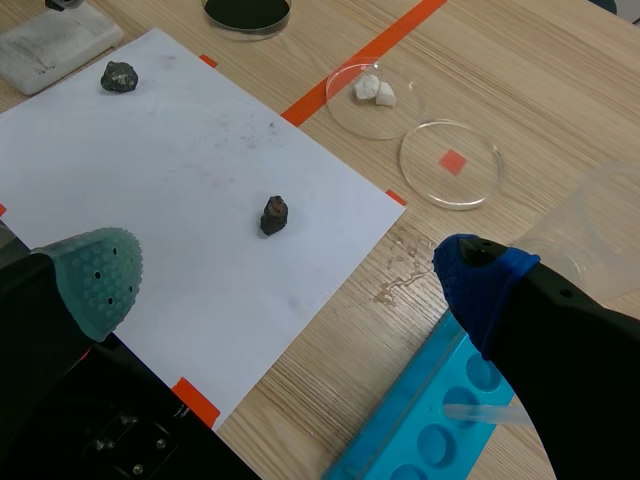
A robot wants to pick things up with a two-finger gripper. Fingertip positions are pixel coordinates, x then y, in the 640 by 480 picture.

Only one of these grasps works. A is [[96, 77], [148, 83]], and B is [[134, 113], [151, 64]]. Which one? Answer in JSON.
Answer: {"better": "A", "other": "slips"}

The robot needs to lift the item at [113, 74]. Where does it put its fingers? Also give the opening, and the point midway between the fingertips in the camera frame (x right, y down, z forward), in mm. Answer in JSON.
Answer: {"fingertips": [[87, 78], [155, 87]], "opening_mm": 57, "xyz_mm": [-174, -132, 330]}

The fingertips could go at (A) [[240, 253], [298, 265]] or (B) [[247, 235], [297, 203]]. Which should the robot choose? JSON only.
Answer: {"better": "B", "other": "misses"}

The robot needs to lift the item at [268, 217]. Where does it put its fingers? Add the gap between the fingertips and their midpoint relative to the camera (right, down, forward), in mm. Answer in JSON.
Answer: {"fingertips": [[248, 216], [302, 221]], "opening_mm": 40, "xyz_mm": [-38, -14, 291]}

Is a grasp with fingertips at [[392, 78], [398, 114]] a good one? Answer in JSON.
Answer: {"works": false, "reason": "slips"}

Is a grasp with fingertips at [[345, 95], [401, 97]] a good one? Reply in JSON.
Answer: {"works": true}

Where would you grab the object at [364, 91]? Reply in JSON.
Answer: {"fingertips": [[371, 120], [379, 71]]}

